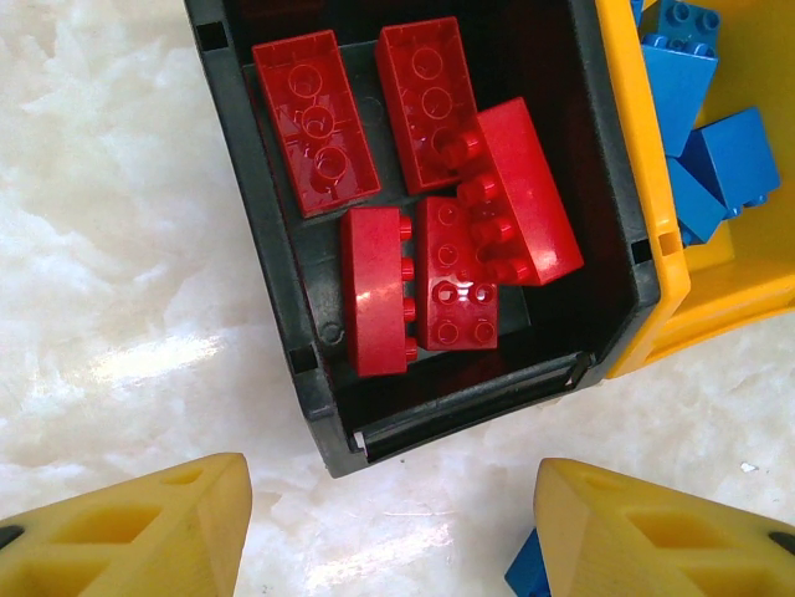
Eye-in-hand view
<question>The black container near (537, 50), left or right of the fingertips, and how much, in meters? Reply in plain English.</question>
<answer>I need to move sideways to line up with the black container near (537, 50), and the move is 0.051 m right.</answer>
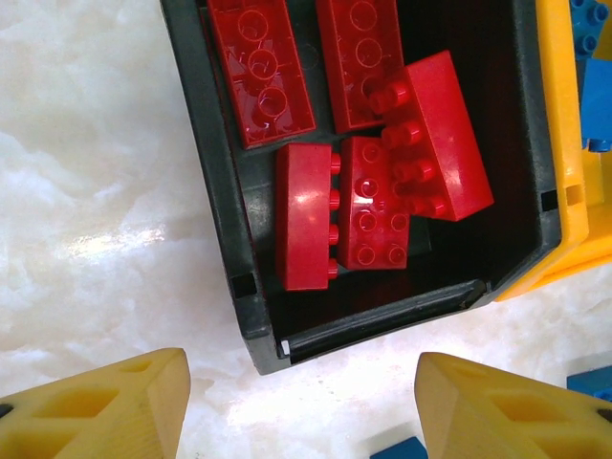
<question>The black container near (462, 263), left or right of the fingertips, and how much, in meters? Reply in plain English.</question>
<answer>I need to move sideways to line up with the black container near (462, 263), and the move is 0.079 m right.</answer>
